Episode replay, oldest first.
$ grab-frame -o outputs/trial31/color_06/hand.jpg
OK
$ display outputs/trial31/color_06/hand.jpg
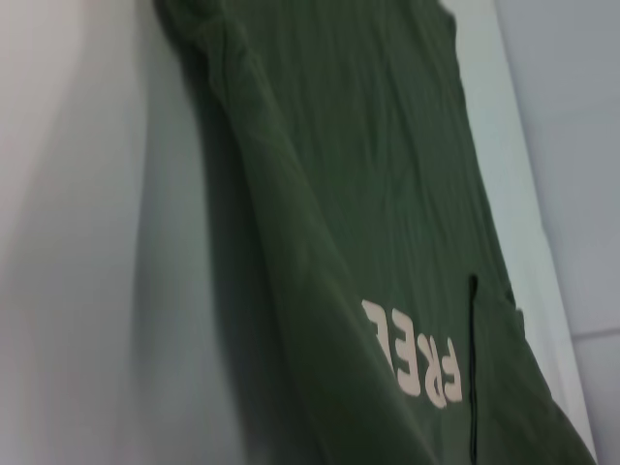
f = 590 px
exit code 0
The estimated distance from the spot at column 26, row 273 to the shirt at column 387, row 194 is 29.7 centimeters.
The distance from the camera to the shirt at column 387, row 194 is 43.5 centimeters.
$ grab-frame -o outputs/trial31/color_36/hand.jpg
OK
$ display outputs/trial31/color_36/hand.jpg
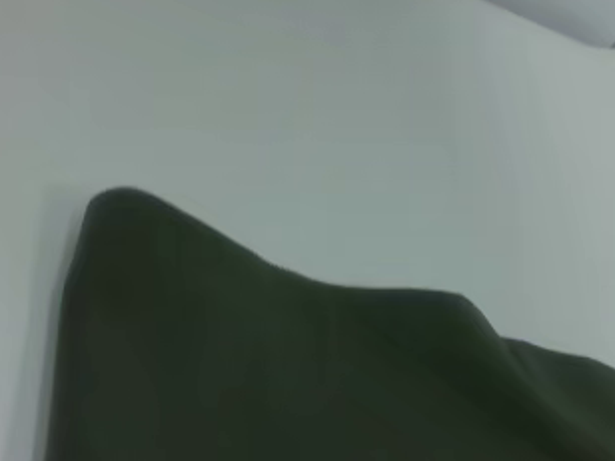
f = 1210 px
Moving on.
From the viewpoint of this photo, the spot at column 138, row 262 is 41.5 centimeters away.
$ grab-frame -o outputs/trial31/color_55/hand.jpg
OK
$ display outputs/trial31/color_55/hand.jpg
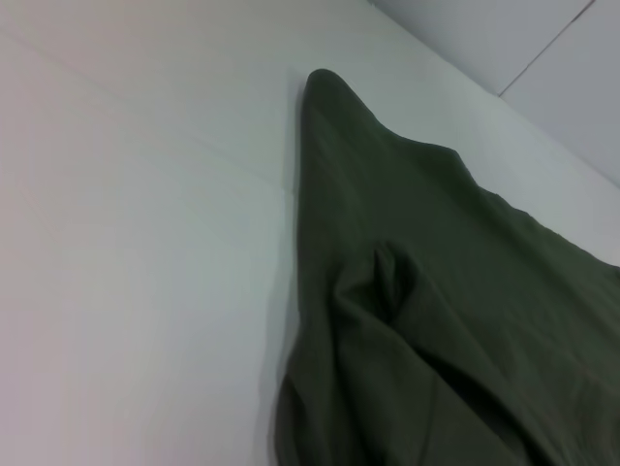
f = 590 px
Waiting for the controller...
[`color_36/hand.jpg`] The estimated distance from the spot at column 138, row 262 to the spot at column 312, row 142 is 17.8 centimeters.
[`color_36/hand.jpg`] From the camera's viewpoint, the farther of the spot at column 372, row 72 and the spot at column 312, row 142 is the spot at column 372, row 72.
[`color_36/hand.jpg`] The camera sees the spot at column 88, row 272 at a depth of 40.1 centimeters.
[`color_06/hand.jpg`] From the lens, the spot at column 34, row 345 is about 17.6 centimeters away.
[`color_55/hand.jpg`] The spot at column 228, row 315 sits 24.8 centimeters from the camera.
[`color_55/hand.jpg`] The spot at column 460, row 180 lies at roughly 53.4 centimeters from the camera.
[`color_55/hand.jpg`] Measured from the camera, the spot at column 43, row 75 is 28.1 centimeters away.
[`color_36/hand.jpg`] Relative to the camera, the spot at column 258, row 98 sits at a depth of 58.1 centimeters.
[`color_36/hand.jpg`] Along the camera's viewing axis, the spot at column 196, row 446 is 37.1 centimeters out.
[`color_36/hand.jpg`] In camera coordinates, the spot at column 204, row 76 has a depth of 57.1 centimeters.
